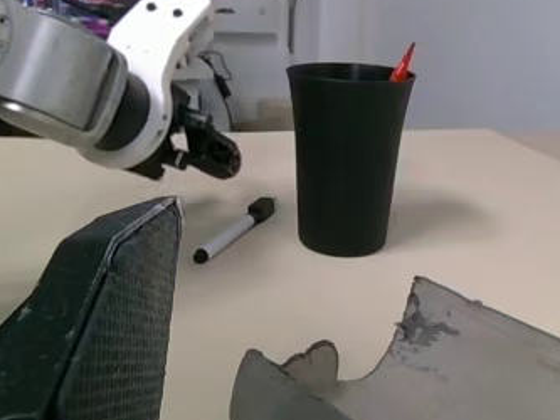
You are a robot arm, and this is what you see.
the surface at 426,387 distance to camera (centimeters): 28.9
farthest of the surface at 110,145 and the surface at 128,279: surface at 110,145
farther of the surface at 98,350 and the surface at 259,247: surface at 259,247
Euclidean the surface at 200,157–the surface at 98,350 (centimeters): 37.0
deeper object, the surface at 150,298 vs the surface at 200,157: surface at 200,157
